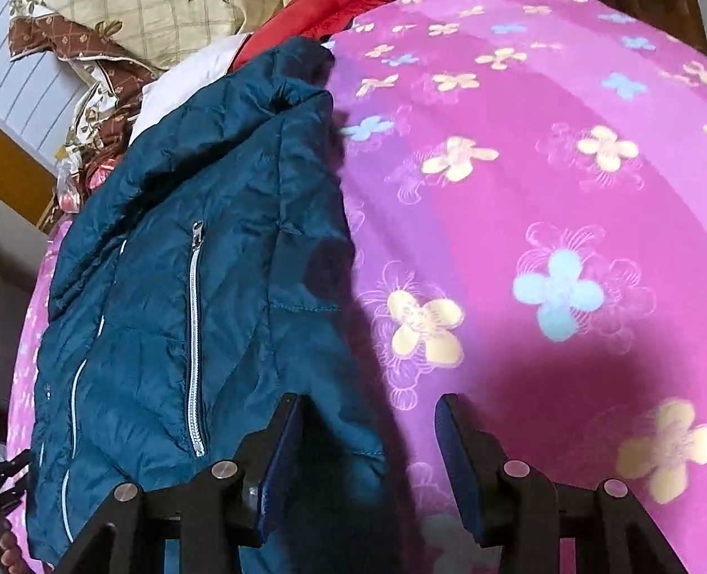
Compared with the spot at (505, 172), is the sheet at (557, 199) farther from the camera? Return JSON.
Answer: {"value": false}
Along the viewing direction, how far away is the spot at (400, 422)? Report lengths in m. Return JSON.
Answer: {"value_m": 0.131}
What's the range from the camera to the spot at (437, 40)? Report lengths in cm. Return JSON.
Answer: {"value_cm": 30.7}
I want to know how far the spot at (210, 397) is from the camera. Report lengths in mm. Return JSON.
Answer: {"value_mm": 156}
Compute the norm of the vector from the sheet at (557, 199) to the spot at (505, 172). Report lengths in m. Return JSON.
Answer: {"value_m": 0.035}
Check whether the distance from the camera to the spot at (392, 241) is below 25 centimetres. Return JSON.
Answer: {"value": true}
